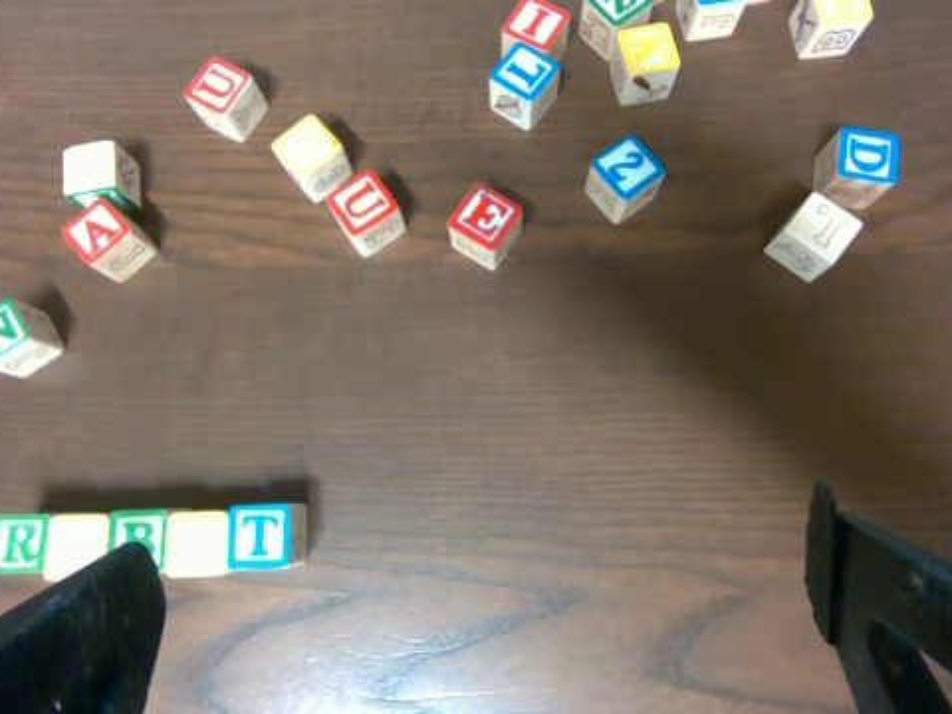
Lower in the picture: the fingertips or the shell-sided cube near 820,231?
The fingertips

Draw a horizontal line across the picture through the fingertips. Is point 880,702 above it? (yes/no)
No

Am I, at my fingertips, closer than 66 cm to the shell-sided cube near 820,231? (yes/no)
Yes

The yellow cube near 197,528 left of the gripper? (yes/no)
Yes

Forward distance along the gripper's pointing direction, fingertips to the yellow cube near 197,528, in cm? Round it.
17 cm

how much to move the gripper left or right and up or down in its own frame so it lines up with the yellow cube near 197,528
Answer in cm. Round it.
Left: 13 cm, down: 13 cm

